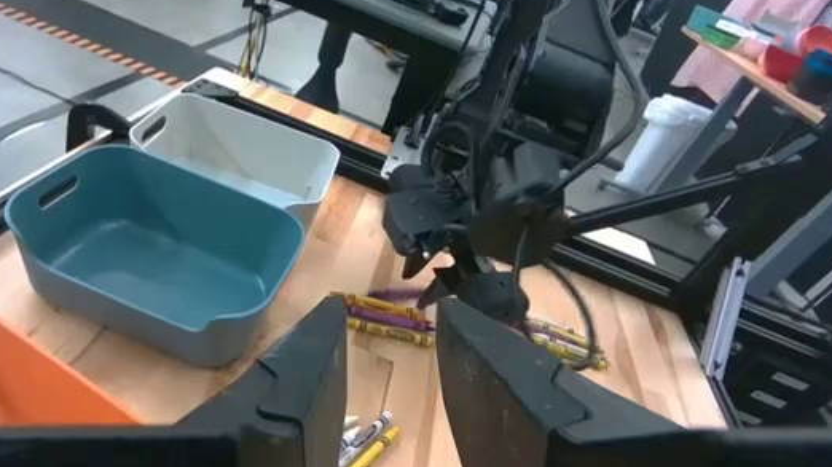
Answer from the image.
depth at the teal bin (mm): 478
the teal bin tip-to-tip length (mm): 219
